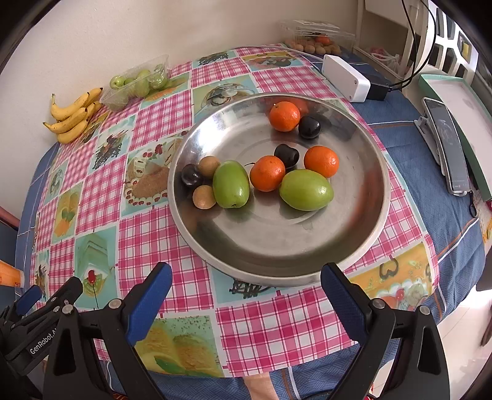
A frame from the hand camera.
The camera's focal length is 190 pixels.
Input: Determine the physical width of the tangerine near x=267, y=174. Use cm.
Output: 2.9 cm
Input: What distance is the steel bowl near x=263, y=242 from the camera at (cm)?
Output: 18.0 cm
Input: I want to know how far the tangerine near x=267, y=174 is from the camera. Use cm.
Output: 17.1 cm
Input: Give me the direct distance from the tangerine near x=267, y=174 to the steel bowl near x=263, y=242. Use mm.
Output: 65 mm
